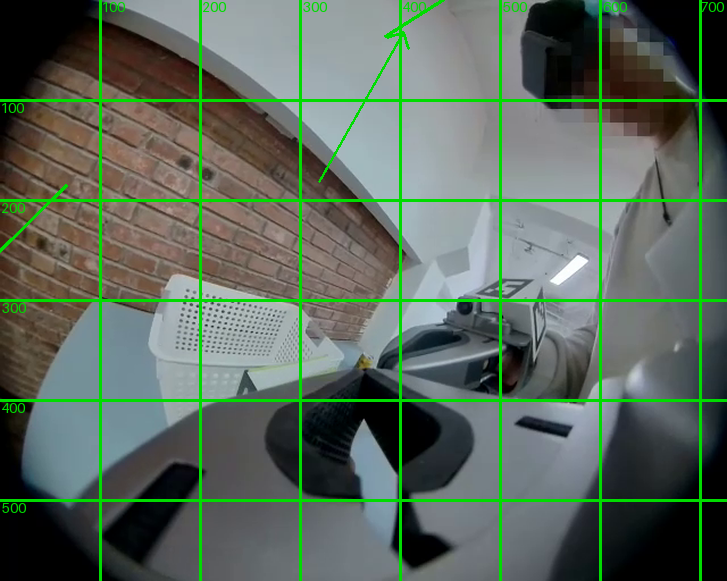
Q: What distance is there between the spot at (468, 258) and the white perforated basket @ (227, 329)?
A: 1294 millimeters
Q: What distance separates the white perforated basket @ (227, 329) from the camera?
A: 378 millimeters
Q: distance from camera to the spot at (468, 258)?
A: 1041 millimeters
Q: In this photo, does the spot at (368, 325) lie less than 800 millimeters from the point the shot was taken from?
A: no
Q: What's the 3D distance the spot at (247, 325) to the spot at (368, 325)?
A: 837 millimeters
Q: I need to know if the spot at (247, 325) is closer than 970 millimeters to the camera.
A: yes
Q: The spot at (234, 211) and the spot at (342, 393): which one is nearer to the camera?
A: the spot at (342, 393)
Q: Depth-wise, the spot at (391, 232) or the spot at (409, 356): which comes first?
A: the spot at (409, 356)
